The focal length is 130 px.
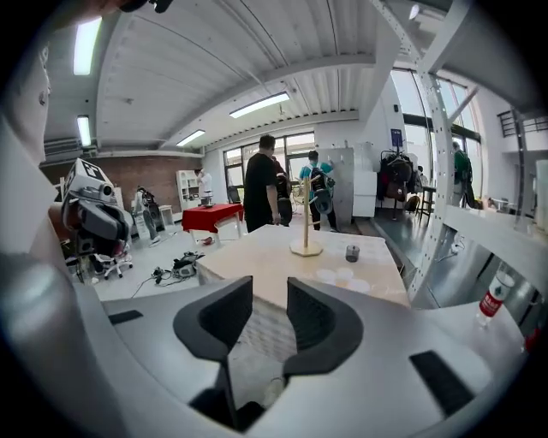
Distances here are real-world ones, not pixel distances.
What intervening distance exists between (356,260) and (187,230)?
236.8 cm

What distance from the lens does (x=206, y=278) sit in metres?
0.522

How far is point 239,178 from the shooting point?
462.7cm

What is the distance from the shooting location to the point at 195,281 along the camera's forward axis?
1.359 m

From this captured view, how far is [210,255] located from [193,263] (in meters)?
1.329

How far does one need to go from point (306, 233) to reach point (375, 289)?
35.8cm

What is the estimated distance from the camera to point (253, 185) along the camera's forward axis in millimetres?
1112

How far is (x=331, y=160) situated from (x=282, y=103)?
1750mm

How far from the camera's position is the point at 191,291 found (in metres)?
0.069

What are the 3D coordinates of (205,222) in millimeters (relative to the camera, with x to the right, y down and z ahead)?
(-960, 99, 1698)

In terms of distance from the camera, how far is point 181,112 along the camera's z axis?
2.000m

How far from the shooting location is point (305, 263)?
1.627ft

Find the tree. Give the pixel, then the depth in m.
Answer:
(305, 231), 0.587 m

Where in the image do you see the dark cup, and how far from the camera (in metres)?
(352, 254), 0.467 metres

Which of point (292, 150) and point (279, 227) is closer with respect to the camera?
point (279, 227)

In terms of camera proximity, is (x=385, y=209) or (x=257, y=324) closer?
(x=257, y=324)

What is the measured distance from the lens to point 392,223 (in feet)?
6.872

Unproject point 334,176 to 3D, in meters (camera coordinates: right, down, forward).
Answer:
(1.434, -0.922, 2.806)

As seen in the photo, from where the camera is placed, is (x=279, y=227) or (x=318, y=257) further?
(x=279, y=227)
